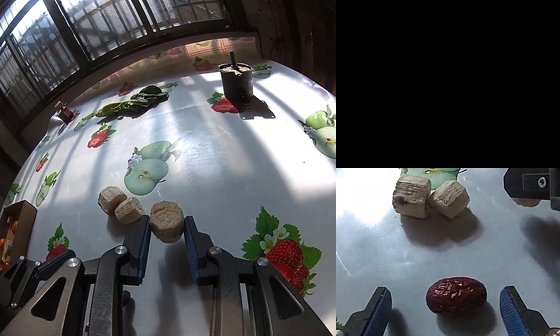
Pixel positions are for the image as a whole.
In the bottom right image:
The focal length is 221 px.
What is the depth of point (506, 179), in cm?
13.1
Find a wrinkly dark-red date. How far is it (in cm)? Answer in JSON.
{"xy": [456, 295], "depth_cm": 10.9}
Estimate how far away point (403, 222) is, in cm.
16.3
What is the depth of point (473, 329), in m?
0.114
